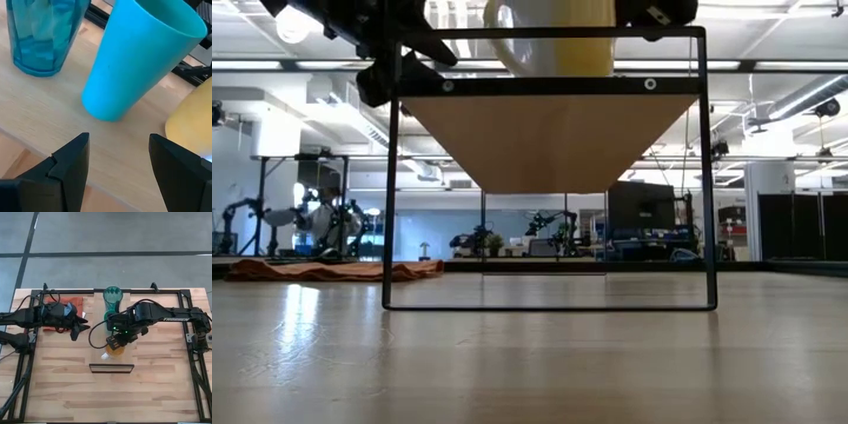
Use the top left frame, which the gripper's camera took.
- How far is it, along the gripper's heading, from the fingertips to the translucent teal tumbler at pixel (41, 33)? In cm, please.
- The fingertips would draw level with the translucent teal tumbler at pixel (41, 33) after a forward move of 10.1 centimeters.
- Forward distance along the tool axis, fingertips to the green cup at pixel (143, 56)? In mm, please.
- The remaining forward travel before the fingers are even with the green cup at pixel (143, 56) is 58 millimeters.
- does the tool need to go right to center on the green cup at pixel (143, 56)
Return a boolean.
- True
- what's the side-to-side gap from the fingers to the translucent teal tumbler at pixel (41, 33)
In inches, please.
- The off-center distance of the translucent teal tumbler at pixel (41, 33) from the gripper centerline is 2.7 inches to the left.
